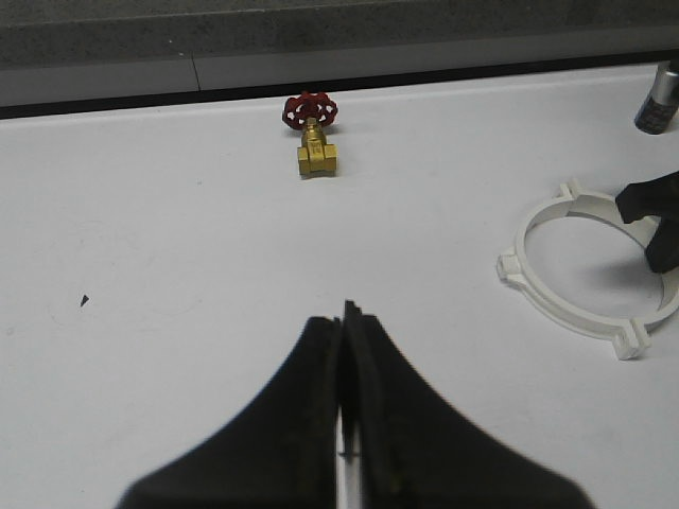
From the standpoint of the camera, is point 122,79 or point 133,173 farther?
point 122,79

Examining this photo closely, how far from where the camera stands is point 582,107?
0.528 metres

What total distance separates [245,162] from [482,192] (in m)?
0.216

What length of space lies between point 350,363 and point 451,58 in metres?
0.497

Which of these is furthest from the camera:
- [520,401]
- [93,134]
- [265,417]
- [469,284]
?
[93,134]

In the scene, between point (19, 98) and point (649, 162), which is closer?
point (649, 162)

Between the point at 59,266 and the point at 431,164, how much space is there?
32.3 centimetres

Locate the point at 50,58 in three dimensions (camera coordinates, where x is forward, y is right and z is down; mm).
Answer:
(480, -265, -158)

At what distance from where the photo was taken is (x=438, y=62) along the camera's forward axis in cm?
54.7

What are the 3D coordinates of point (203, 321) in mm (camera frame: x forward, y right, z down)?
(378, -99, 66)

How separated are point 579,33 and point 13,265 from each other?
566 mm

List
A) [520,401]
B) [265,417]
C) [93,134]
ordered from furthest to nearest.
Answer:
[93,134]
[520,401]
[265,417]

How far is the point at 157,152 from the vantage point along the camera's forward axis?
1.615 feet

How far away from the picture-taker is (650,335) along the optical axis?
369mm

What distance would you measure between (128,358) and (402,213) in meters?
0.238

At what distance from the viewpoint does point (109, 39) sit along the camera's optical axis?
18.49 inches

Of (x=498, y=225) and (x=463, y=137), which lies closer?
(x=498, y=225)

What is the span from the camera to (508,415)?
333 mm

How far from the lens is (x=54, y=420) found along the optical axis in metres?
0.334

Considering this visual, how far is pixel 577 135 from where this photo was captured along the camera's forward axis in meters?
0.503

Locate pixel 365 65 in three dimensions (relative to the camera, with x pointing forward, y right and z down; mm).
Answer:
(537, 26, -171)

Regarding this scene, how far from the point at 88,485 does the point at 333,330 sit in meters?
0.277

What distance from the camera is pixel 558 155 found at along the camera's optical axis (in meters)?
0.485
